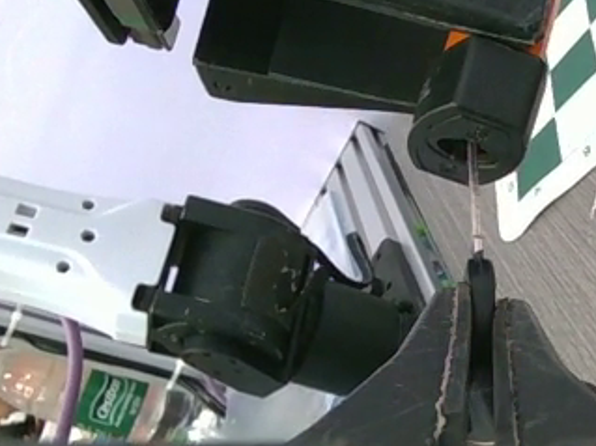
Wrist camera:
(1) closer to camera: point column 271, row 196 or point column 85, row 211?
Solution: point column 85, row 211
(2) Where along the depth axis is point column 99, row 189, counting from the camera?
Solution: 76.0cm
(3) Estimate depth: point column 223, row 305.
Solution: 41.5cm
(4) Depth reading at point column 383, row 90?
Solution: 19.7cm
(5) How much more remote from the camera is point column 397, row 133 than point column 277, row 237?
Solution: 21.5cm
